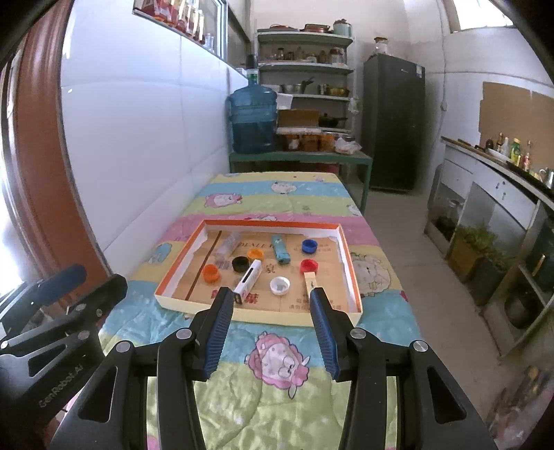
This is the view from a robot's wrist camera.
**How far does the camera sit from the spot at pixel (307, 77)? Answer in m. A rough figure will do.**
Roughly 1.83 meters from the viewpoint.

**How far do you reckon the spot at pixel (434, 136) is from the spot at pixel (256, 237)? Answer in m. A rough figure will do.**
It comes to 2.29 meters.

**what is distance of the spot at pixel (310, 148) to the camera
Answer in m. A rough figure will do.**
I'd say 1.15 meters.

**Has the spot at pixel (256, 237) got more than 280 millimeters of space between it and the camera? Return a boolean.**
true

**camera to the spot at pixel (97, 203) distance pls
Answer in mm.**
273 millimeters, roughly.

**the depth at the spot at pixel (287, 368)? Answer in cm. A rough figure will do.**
Somewhere near 23 centimeters.

